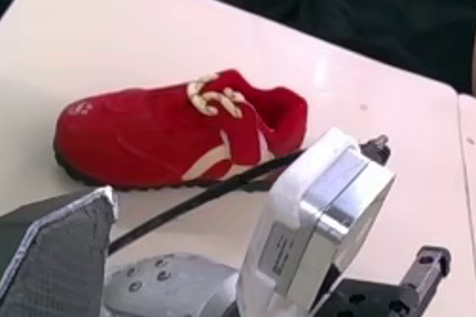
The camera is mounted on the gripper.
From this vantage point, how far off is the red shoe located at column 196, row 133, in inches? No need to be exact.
Close to 19 in.
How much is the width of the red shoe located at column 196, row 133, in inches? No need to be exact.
I'd say 3 in.
